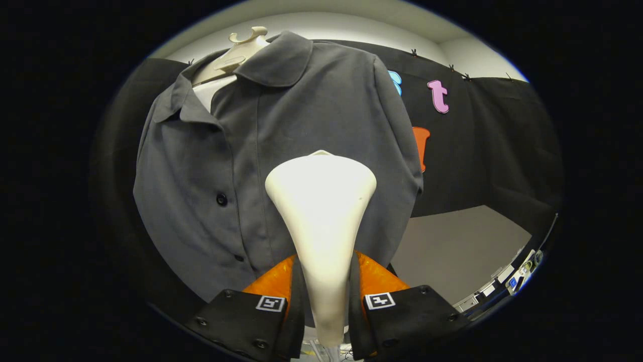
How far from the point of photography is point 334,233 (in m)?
0.117

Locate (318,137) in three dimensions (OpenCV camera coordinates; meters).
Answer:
(-0.008, -0.056, 0.162)

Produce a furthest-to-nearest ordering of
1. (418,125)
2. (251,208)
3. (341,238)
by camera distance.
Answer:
(418,125) > (251,208) > (341,238)

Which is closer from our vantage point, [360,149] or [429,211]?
[360,149]

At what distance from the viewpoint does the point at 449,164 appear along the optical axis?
913 mm

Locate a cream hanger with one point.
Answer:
(240, 46)

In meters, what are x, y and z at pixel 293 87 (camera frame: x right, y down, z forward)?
(-0.035, -0.118, 0.141)

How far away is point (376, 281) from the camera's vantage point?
82 mm

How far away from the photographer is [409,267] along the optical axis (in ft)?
0.802

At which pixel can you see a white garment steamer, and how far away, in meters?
(321, 201), 0.123 meters

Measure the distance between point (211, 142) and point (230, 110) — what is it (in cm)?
4.5

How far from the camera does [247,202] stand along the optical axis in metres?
0.164

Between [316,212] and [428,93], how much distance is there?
115.0 centimetres

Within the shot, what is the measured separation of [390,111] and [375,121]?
0.024 metres

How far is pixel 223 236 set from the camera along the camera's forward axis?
0.164m

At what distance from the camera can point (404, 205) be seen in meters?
0.173

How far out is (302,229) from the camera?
12.0 centimetres

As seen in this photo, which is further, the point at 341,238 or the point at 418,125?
the point at 418,125

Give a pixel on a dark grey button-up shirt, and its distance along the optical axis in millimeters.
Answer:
(240, 166), 153 millimeters

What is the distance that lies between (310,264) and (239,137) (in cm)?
15.4
